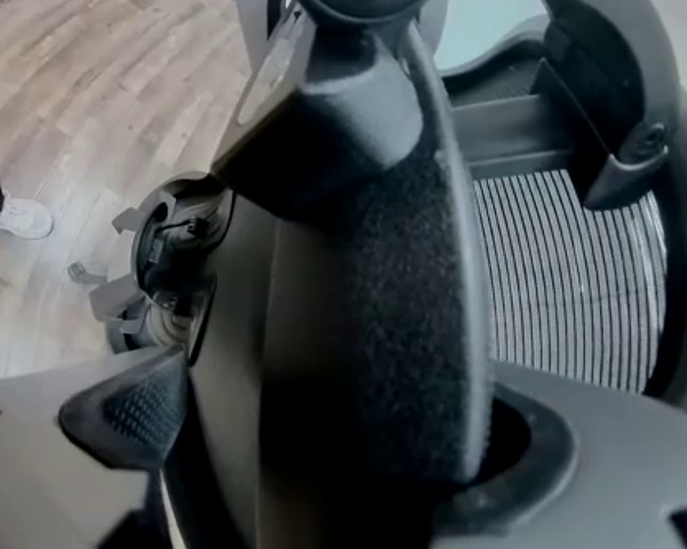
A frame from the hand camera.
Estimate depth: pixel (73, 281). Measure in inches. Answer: 20.3
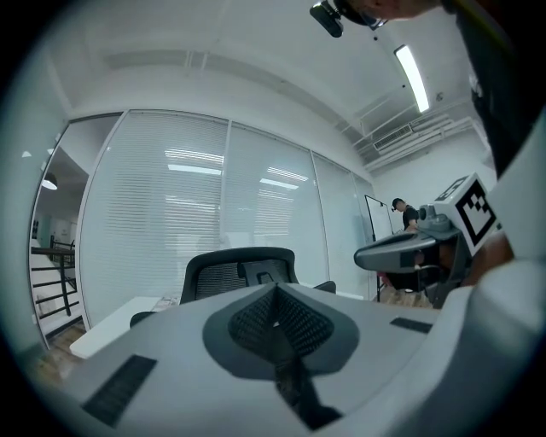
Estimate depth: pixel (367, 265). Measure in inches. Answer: 4.7
